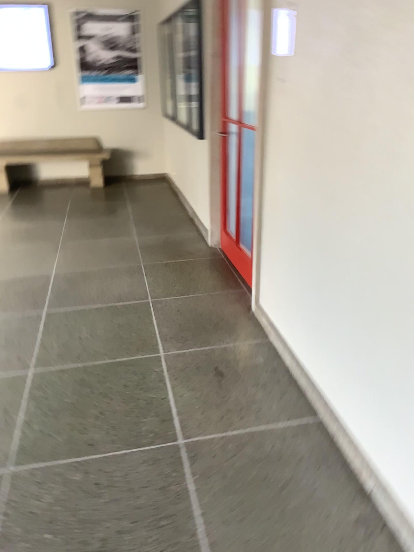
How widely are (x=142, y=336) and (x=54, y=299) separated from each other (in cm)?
82

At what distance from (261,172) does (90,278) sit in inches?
63.0

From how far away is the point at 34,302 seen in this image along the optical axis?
10.4 ft

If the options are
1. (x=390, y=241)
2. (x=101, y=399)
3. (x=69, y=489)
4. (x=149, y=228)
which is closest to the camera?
(x=390, y=241)

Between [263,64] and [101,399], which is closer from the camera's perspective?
[101,399]

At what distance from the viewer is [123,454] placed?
190cm

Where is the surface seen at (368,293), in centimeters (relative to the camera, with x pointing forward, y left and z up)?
(165, -57, -7)

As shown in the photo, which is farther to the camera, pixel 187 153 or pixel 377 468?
pixel 187 153

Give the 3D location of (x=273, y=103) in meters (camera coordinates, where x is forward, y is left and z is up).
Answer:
(2.44, -0.35, 0.90)

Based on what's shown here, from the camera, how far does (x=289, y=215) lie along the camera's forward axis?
7.64ft

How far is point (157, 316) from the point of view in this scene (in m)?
2.97

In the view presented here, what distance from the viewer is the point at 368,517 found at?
164cm

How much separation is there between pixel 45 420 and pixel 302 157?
1665mm

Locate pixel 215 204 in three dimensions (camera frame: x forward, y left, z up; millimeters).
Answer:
(3939, -66, 589)

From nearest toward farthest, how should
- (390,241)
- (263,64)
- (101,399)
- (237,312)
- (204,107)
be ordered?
(390,241), (101,399), (263,64), (237,312), (204,107)

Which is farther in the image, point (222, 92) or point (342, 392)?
point (222, 92)

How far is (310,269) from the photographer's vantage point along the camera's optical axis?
2.14 m

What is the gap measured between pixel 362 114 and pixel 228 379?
1.40 metres

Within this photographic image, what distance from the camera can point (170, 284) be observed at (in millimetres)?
3418

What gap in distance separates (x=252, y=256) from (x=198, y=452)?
1.37 m

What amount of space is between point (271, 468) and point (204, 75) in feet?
10.1

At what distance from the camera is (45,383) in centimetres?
233

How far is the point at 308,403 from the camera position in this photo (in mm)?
2188
